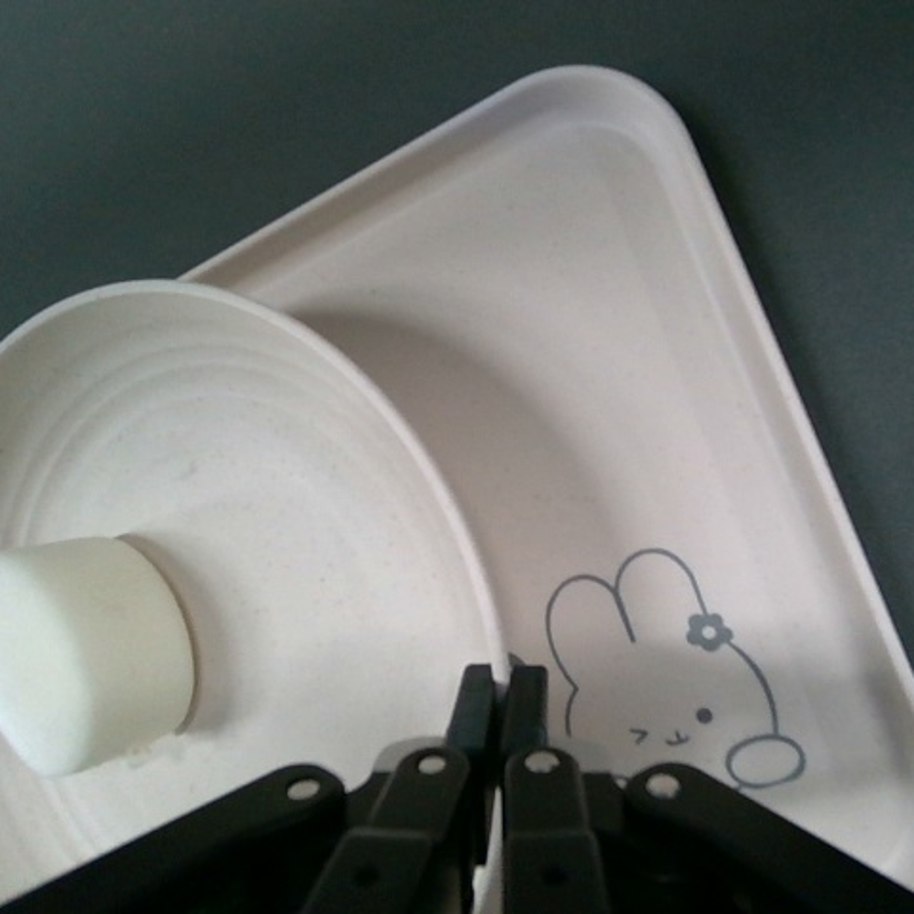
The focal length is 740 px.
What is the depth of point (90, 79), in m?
0.243
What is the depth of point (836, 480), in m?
0.172
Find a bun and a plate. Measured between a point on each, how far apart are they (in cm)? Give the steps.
Bun: at (67, 650), depth ≈ 16.5 cm
Plate: at (288, 496), depth ≈ 18.3 cm
Difference in the image plane ≈ 5.6 cm
Depth difference = 18.3 - 16.5 = 1.8 cm
Distance = √(difference in the image plane² + depth difference²) = √(5.6² + 1.8²) = 5.9 cm
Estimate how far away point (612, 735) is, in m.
0.183
